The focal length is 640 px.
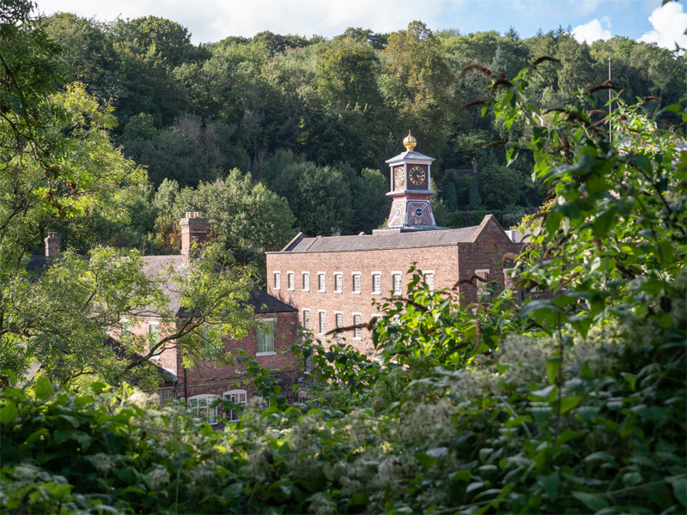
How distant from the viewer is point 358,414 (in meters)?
3.19

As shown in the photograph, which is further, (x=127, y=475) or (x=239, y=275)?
(x=239, y=275)

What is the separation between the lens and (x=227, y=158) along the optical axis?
206ft

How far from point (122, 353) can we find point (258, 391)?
2309 cm

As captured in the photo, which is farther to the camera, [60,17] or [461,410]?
[60,17]

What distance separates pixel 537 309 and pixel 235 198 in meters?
47.6

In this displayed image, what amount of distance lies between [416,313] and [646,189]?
1.92 m

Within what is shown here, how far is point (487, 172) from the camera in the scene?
74.3 meters

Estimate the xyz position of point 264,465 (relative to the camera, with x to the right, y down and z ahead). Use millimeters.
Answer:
(-343, 900, 2754)

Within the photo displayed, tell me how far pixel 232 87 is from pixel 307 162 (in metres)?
14.5

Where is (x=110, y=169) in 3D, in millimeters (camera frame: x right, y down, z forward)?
(-7021, -2651, 19188)

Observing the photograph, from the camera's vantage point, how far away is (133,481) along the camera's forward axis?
9.01 ft

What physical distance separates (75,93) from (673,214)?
20002mm

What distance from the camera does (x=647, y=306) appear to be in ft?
8.15

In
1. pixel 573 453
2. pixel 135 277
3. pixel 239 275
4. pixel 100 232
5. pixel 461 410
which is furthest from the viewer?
pixel 100 232

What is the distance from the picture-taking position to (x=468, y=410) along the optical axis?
243cm

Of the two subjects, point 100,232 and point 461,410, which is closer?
point 461,410

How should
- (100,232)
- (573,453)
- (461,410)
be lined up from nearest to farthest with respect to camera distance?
(573,453), (461,410), (100,232)

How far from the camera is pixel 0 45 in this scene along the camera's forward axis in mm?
8703

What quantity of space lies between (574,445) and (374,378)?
8.84ft

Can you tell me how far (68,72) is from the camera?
10477mm

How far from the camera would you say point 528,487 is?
2.17m

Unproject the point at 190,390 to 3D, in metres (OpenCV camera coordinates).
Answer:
(-6.95, 6.01, 28.88)
